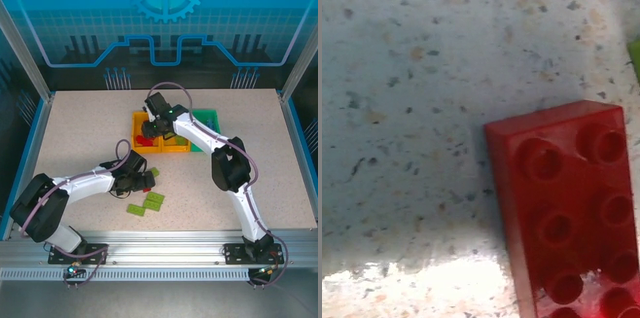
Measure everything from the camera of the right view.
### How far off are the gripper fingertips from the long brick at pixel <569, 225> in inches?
approximately 0.9 inches

